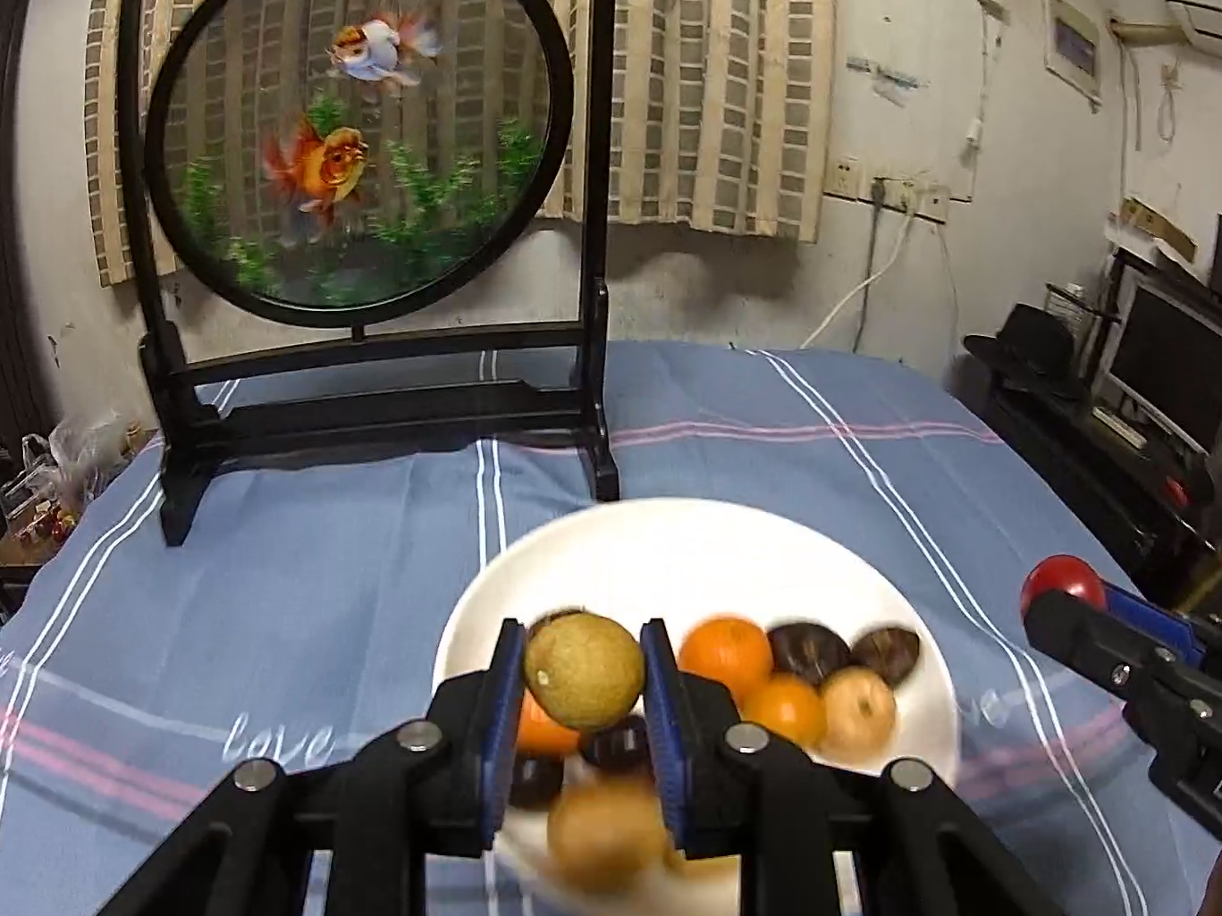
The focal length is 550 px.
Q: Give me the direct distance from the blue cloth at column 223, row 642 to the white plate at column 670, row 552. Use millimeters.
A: 274 mm.
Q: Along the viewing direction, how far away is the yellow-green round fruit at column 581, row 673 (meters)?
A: 0.102 m.
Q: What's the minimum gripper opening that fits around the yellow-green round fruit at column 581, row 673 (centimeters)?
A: 2.5 cm.
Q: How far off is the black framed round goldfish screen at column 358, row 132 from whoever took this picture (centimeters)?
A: 27.8 cm.
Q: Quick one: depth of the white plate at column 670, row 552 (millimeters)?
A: 323 mm.
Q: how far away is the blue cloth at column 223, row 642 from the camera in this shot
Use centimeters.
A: 26.4 cm.
